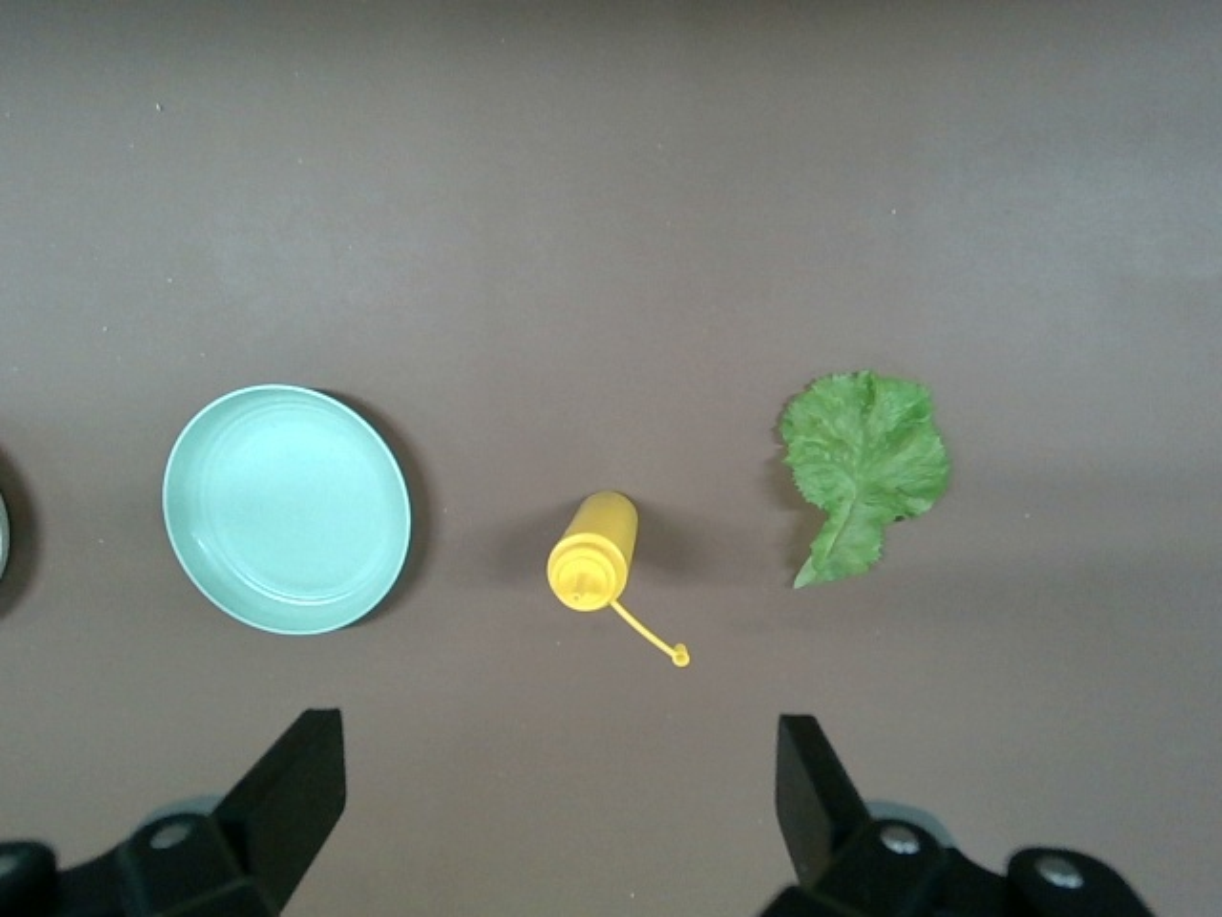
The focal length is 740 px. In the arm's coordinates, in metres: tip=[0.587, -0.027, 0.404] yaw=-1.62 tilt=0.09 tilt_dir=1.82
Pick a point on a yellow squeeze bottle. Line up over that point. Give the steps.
Yellow squeeze bottle: pixel (592, 554)
Where the gripper would land: (642, 463)
Gap right in the picture ≈ -0.022 m
Gap up in the picture ≈ -0.032 m
Picture right, in the arm's axes = (cos(yaw), sin(yaw)) = (cos(-1.62), sin(-1.62)) = (-0.049, -0.999)
Picture up, in the arm's axes = (-sin(yaw), cos(yaw)) = (0.999, -0.049)
Move = gap right · picture right + gap up · picture up = -0.022 · (-0.049, -0.999) + (-0.032) · (0.999, -0.049) = (-0.031, 0.024) m
Goal = tip + move = (0.587, -0.027) + (-0.031, 0.024) = (0.556, -0.003) m
Length of the move = √((-0.031)² + 0.024²) = 0.039 m
Already lined up (within 0.02 m)? 0.039 ≥ 0.02, so no
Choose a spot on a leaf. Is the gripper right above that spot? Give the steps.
Leaf: pixel (867, 459)
Where the gripper would land: (642, 463)
Gap right in the picture ≈ 0.165 m
Gap up in the picture ≈ 0.006 m
Picture right, in the arm's axes = (cos(yaw), sin(yaw)) = (cos(-1.62), sin(-1.62)) = (-0.049, -0.999)
Picture up, in the arm's axes = (-sin(yaw), cos(yaw)) = (0.999, -0.049)
Move = gap right · picture right + gap up · picture up = 0.165 · (-0.049, -0.999) + 0.006 · (0.999, -0.049) = (-0.002, -0.165) m
Goal = tip + move = (0.587, -0.027) + (-0.002, -0.165) = (0.585, -0.192) m
Length of the move = √((-0.002)² + (-0.165)²) = 0.165 m
Lined up (within 0.02 m)? 0.165 ≥ 0.02, so no
